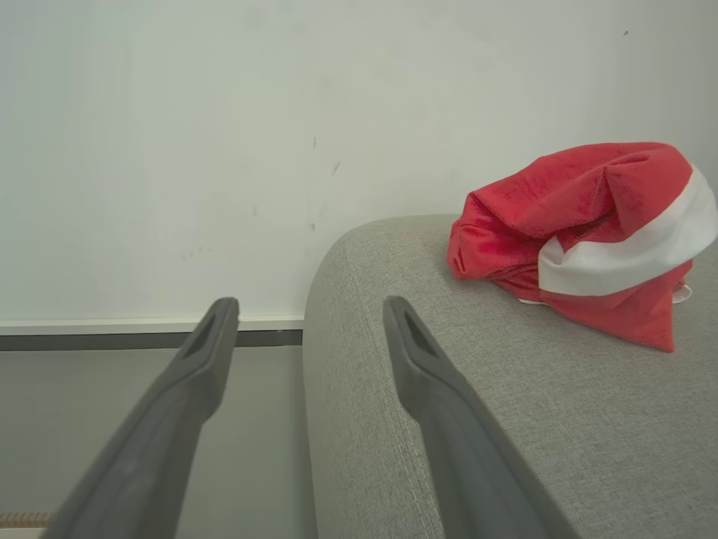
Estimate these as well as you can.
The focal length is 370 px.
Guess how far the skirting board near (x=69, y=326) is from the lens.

56.3 centimeters

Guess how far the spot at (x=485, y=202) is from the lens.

28.4 centimeters

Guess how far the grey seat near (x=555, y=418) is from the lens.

19.7 centimeters

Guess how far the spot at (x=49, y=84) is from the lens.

41.6 centimeters

